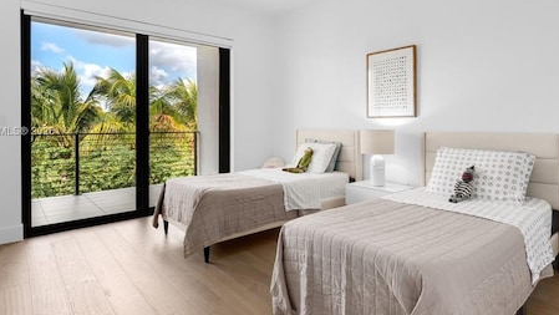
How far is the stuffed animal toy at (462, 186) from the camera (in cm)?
259.0
